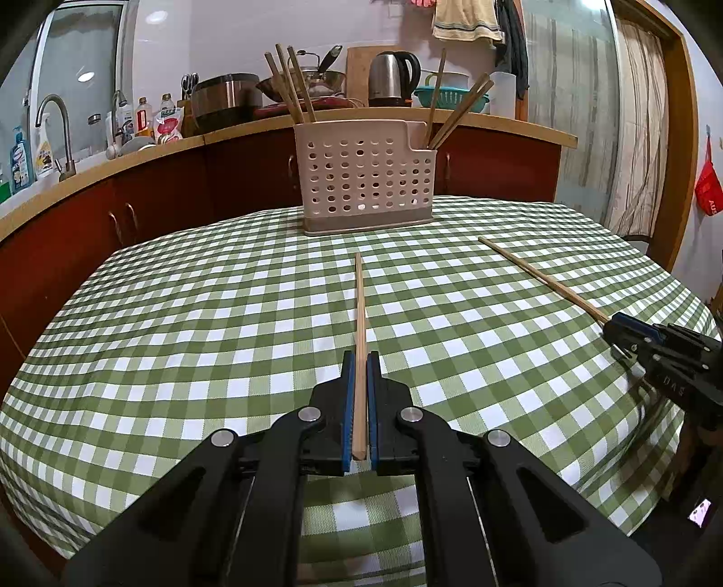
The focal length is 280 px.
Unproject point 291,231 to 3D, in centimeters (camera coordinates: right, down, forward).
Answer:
(-9.9, -8.4, 37.3)

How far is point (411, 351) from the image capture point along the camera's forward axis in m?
0.181

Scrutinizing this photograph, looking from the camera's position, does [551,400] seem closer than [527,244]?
Yes

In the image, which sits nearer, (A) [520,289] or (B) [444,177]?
(A) [520,289]

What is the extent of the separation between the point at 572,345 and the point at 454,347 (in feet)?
0.341

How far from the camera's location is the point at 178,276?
28.2 centimetres

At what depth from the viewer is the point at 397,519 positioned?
0.304 ft

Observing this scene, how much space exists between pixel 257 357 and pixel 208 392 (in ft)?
0.140

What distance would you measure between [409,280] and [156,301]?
267mm

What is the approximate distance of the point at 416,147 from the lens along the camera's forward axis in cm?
36.4

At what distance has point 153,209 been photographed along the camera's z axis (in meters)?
0.577

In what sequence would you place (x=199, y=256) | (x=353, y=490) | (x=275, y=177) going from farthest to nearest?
(x=275, y=177)
(x=199, y=256)
(x=353, y=490)

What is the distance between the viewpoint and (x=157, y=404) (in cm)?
13.8

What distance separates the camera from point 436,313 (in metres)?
0.215

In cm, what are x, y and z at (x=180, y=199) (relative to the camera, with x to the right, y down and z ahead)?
(-54.7, -27.9, 67.8)

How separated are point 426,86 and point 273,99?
1.805 feet

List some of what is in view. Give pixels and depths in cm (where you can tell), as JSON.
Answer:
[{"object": "curtain", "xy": [642, 136]}, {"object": "kettle", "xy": [393, 77], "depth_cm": 70.2}, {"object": "wooden chopstick", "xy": [360, 307]}, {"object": "kitchen counter", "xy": [497, 122], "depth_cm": 54.9}, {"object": "beige perforated utensil holder", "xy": [366, 181], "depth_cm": 32.8}, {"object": "green checked tablecloth", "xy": [204, 316], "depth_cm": 21.8}]

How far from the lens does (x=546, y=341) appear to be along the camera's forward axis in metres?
0.179
